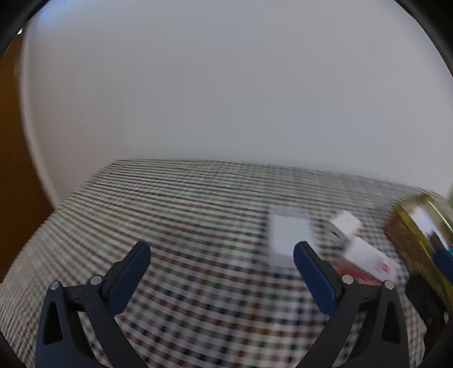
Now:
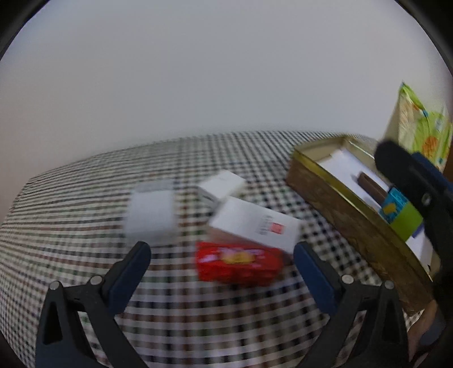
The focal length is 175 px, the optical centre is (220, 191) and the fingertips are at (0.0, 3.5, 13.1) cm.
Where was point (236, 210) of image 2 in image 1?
[361, 249]
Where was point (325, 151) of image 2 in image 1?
[409, 206]
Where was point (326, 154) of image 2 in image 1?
[409, 209]
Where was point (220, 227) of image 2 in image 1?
[352, 261]
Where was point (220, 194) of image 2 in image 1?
[346, 232]
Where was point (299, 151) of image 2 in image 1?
[401, 206]
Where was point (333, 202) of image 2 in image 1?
[416, 254]
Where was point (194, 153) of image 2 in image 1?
[311, 186]
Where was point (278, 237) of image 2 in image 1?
[386, 275]
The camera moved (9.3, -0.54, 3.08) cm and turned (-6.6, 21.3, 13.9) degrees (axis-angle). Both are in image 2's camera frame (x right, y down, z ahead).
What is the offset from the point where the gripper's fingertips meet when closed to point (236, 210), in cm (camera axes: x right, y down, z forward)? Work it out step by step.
In image 1: (361, 249)
Lens distortion: too large to triangulate
Depth by eye ≈ 16.7 cm
Right of the camera = (x − centre x) × depth ÷ focal length = (236 − 220) × 16.7 ÷ 175 = 1.5 cm
Down from the camera = (y − centre y) × depth ÷ focal length = (210 − 191) × 16.7 ÷ 175 = 1.8 cm
Offset = (right, down, depth) − fingertips = (1.5, 1.8, 16.7) − (0.0, 3.5, 13.1) = (1.5, -1.7, 3.6) cm
If I closed now, would that point be between the fingertips? no
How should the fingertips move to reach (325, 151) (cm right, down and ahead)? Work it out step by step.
In image 1: (409, 206)
Lens distortion: too large to triangulate
Depth by eye ≈ 26.5 cm
Right of the camera ≈ 18.9 cm
Down from the camera ≈ -7.2 cm
Offset = (right, down, depth) − fingertips = (18.9, -7.2, 26.5) − (0.0, 3.5, 13.1) = (18.9, -10.7, 13.4) cm
If I closed now, would that point be between the fingertips? no
